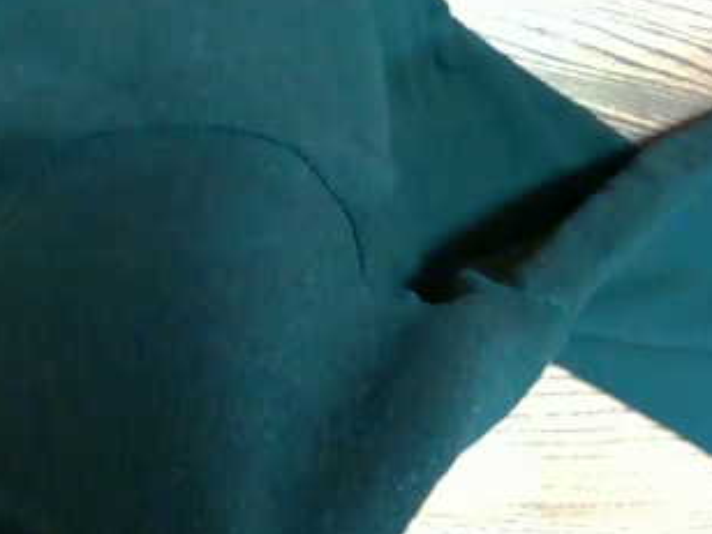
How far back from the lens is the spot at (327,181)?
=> Its depth is about 32 centimetres.
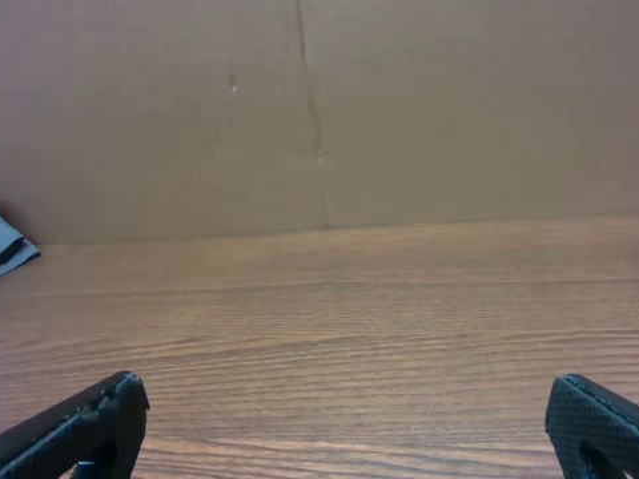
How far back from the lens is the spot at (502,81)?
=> Its depth is about 52 centimetres.
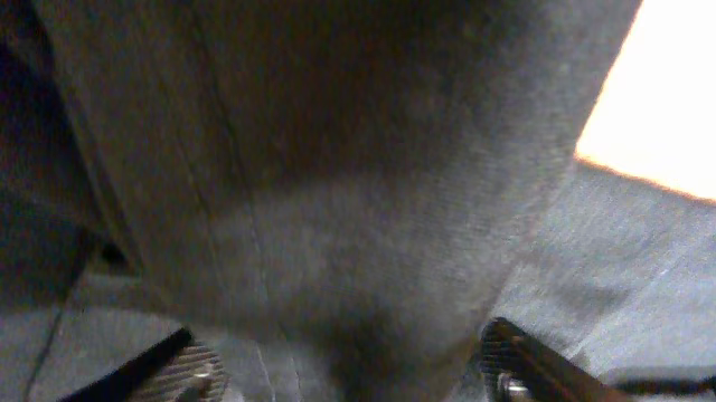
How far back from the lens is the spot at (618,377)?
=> Its depth is about 18 centimetres.
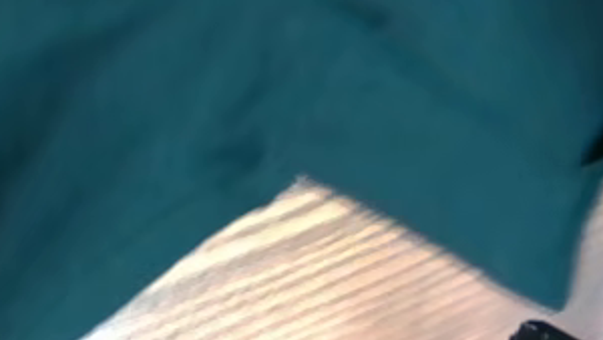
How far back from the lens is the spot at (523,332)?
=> Its depth is about 10 centimetres.
